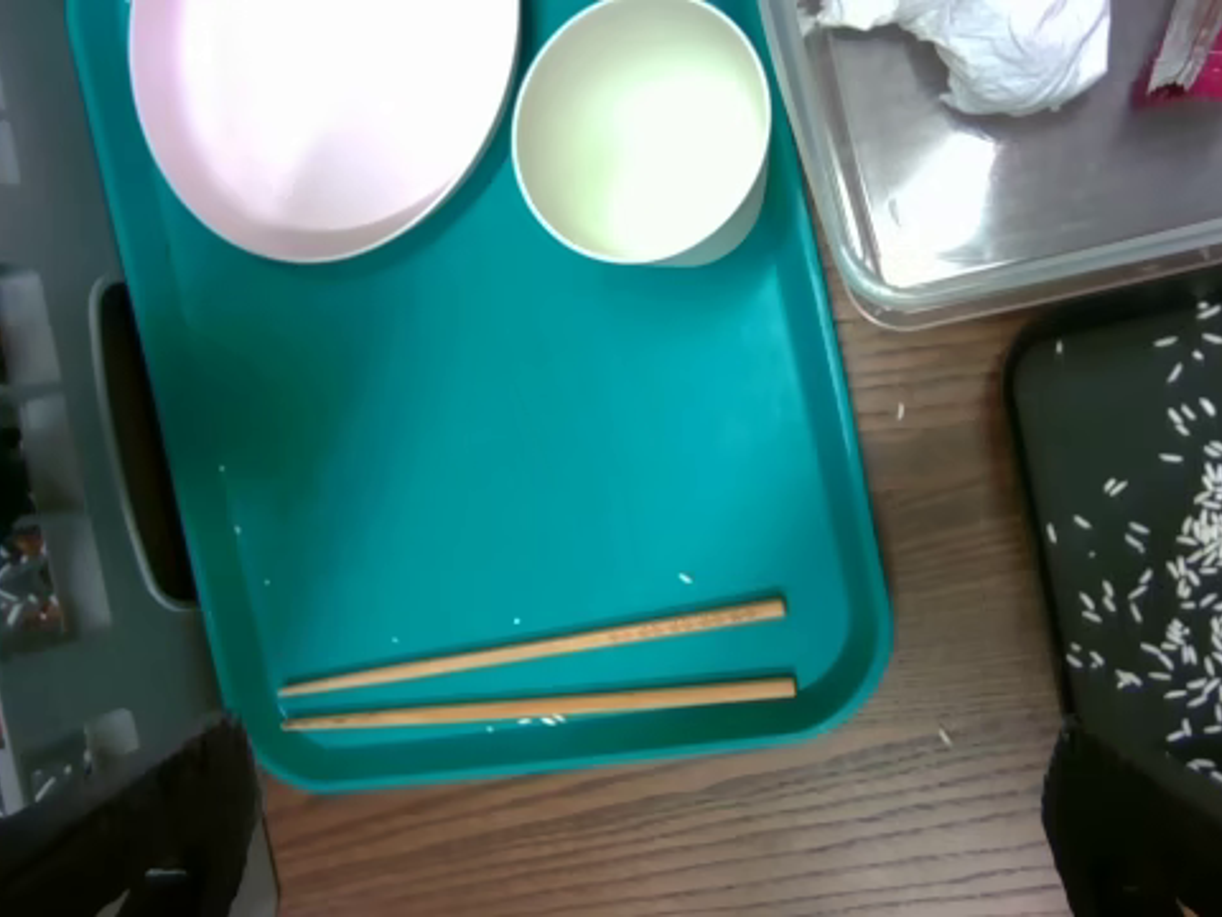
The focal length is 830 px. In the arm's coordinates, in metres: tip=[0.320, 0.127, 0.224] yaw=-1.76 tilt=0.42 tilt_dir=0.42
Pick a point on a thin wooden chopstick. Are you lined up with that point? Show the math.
Thin wooden chopstick: pixel (752, 612)
Where the gripper would land: (798, 495)
Offset right in the picture ≈ -0.015 m
Offset up in the picture ≈ -0.047 m
Picture right, in the arm's axes = (cos(yaw), sin(yaw)) = (cos(-1.76), sin(-1.76)) = (-0.188, -0.982)
Picture up, in the arm's axes = (-sin(yaw), cos(yaw)) = (0.982, -0.188)
Move = offset right · picture right + offset up · picture up = -0.015 · (-0.188, -0.982) + (-0.047) · (0.982, -0.188) = (-0.043, 0.024) m
New position = tip + move = (0.320, 0.127) + (-0.043, 0.024) = (0.277, 0.151) m
Distance to move = √((-0.043)² + 0.024²) = 0.049 m
Lined up (within 0.02 m)? 0.049 ≥ 0.02, so no
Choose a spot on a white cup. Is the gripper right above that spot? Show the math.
White cup: pixel (645, 105)
Where the gripper would land: (798, 495)
Offset right in the picture ≈ -0.041 m
Offset up in the picture ≈ 0.123 m
Picture right, in the arm's axes = (cos(yaw), sin(yaw)) = (cos(-1.76), sin(-1.76)) = (-0.188, -0.982)
Picture up, in the arm's axes = (-sin(yaw), cos(yaw)) = (0.982, -0.188)
Move = offset right · picture right + offset up · picture up = -0.041 · (-0.188, -0.982) + 0.123 · (0.982, -0.188) = (0.128, 0.017) m
New position = tip + move = (0.320, 0.127) + (0.128, 0.017) = (0.448, 0.144) m
Distance to move = √(0.128² + 0.017²) = 0.129 m
Lined up (within 0.02 m)? 0.129 ≥ 0.02, so no
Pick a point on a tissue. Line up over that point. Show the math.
Tissue: pixel (1019, 47)
Where the gripper would land: (798, 495)
Offset right in the picture ≈ 0.066 m
Offset up in the picture ≈ 0.145 m
Picture right, in the arm's axes = (cos(yaw), sin(yaw)) = (cos(-1.76), sin(-1.76)) = (-0.188, -0.982)
Picture up, in the arm's axes = (-sin(yaw), cos(yaw)) = (0.982, -0.188)
Move = offset right · picture right + offset up · picture up = 0.066 · (-0.188, -0.982) + 0.145 · (0.982, -0.188) = (0.130, -0.092) m
New position = tip + move = (0.320, 0.127) + (0.130, -0.092) = (0.450, 0.035) m
Distance to move = √(0.130² + (-0.092)²) = 0.159 m
Lined up already (within 0.02 m)? 0.159 ≥ 0.02, so no
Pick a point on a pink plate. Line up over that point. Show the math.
Pink plate: pixel (316, 103)
Where the gripper would land: (798, 495)
Offset right in the picture ≈ -0.208 m
Offset up in the picture ≈ 0.162 m
Picture right, in the arm's axes = (cos(yaw), sin(yaw)) = (cos(-1.76), sin(-1.76)) = (-0.188, -0.982)
Picture up, in the arm's axes = (-sin(yaw), cos(yaw)) = (0.982, -0.188)
Move = offset right · picture right + offset up · picture up = -0.208 · (-0.188, -0.982) + 0.162 · (0.982, -0.188) = (0.198, 0.174) m
New position = tip + move = (0.320, 0.127) + (0.198, 0.174) = (0.518, 0.301) m
Distance to move = √(0.198² + 0.174²) = 0.264 m
Lined up already (within 0.02 m)? 0.264 ≥ 0.02, so no
